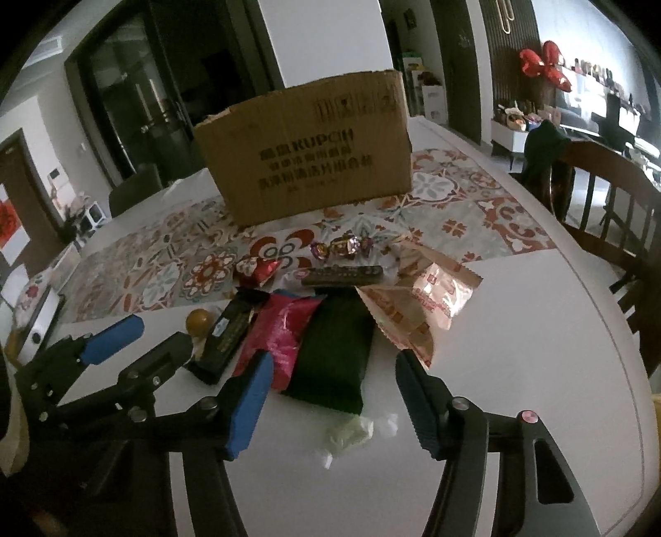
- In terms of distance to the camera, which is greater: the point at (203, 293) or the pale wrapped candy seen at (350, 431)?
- The point at (203, 293).
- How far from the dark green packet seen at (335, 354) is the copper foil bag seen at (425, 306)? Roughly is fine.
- 63 mm.
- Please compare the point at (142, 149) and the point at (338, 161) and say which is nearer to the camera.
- The point at (338, 161).
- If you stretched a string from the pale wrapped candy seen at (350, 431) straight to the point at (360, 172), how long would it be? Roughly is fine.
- 250 mm.
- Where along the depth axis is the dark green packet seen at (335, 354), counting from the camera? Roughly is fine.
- 156 mm.
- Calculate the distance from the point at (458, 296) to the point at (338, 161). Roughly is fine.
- 188 mm.
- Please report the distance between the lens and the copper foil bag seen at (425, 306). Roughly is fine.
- 142 mm.
